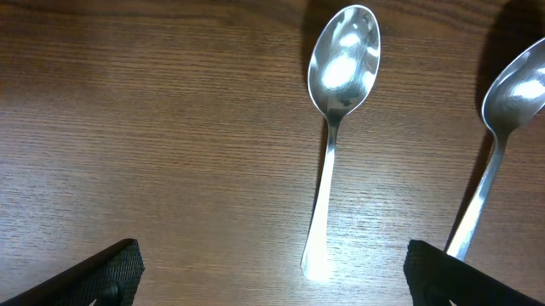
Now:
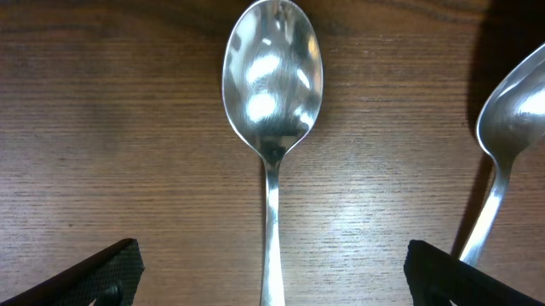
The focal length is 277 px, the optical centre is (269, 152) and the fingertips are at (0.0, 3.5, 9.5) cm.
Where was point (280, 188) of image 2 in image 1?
[336, 145]
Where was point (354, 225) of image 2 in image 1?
[385, 181]
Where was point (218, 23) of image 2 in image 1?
[307, 21]
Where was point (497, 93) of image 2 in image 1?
[499, 81]
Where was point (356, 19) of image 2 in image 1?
[402, 25]
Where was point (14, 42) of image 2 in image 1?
[168, 25]
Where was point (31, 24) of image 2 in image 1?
[183, 13]
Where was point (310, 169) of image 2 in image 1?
[358, 132]
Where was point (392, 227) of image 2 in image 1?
[415, 184]
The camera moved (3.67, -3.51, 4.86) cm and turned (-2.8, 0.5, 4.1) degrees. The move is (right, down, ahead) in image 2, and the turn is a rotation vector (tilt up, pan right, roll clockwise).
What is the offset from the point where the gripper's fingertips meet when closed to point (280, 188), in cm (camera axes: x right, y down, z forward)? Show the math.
Same point in image 1: (336, 145)
Lens distortion: small
Without the rotation = (336, 145) rotated by (2.8, -0.5, -4.1) degrees = (332, 127)
Parallax in y = 127 − 188 = -61 px
Pixels from centre = 127 − 152 = -25 px
Depth = (focal length × move down − pixels from centre × move ahead) / parallax = (277 × (-3.51) − (-25) × 4.86) / (-61) = (-972.27 − (-121.5)) / (-61) = -850.77 / (-61) = 13.9 cm
Right of the camera = (x − centre x) × depth / focal length = (280 − 269) × 13.9 / 277 = 0.6 cm
Down from the camera = (y − centre y) × depth / focal length = (188 − 152) × 13.9 / 277 = 1.8 cm
Offset = (right, down, depth) − fingertips = (0.6, 1.8, 13.9) − (0.0, 3.5, 9.5) = (0.6, -1.7, 4.4) cm
Would the fingertips close on that exact spot? no
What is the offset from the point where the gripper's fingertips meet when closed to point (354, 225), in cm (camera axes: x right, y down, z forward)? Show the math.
Same point in image 1: (385, 181)
Lens distortion: small
Without the rotation = (385, 181) rotated by (2.8, -0.5, -4.1) degrees = (383, 159)
Parallax in y = 159 − 225 = -66 px
Pixels from centre = 159 − 152 = 7 px
Depth = (focal length × move down − pixels from centre × move ahead) / parallax = (277 × (-3.51) − 7 × 4.86) / (-66) = (-972.27 − 34.02) / (-66) = -1006.29 / (-66) = 15.2 cm
Right of the camera = (x − centre x) × depth / focal length = (354 − 269) × 15.2 / 277 = 4.7 cm
Down from the camera = (y − centre y) × depth / focal length = (225 − 152) × 15.2 / 277 = 4.0 cm
Offset = (right, down, depth) − fingertips = (4.7, 4.0, 15.2) − (0.0, 3.5, 9.5) = (4.7, 0.5, 5.7) cm
Would the fingertips close on that exact spot? no
